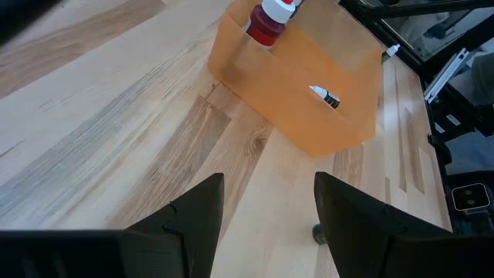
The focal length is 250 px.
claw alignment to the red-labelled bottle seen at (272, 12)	1 cm right, 9 cm up
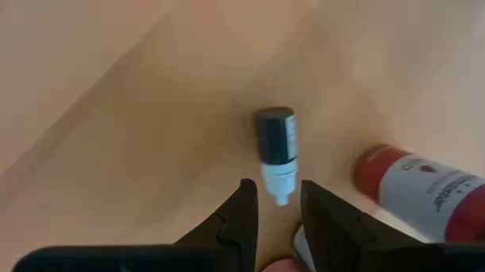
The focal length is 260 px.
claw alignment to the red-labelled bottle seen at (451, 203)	7 cm right, 0 cm down
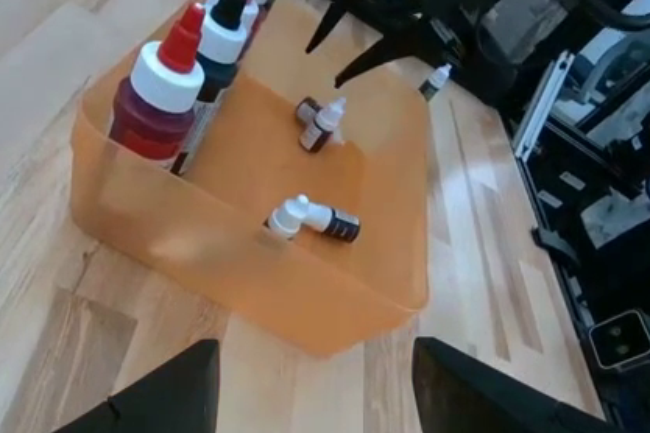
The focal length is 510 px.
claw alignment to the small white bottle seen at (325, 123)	3 cm right, 3 cm up
